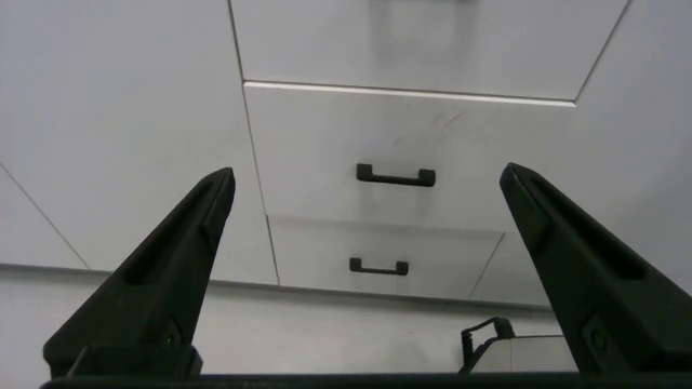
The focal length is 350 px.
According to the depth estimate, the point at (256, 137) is four hundred twenty millimetres from the camera.
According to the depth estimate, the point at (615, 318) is seventy-six millimetres from the camera.
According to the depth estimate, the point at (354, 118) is three hundred ninety-six millimetres from the camera.
